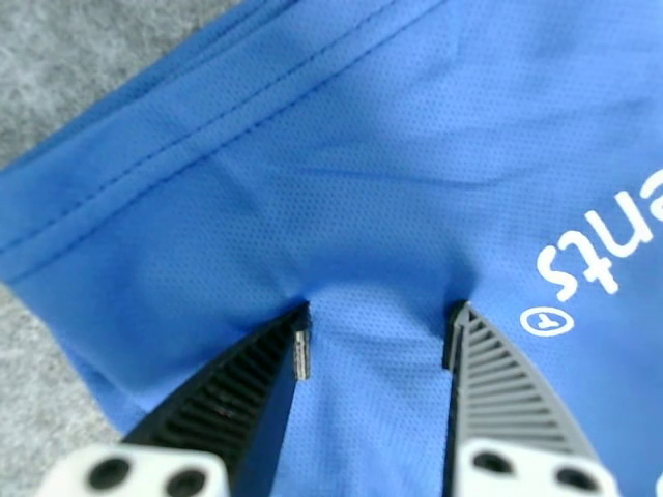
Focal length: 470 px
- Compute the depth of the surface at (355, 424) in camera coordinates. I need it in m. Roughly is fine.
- 0.14 meters
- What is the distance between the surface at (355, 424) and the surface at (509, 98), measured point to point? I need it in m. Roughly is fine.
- 0.10 meters
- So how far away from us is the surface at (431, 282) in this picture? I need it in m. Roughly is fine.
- 0.13 meters
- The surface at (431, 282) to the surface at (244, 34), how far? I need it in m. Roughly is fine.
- 0.08 meters
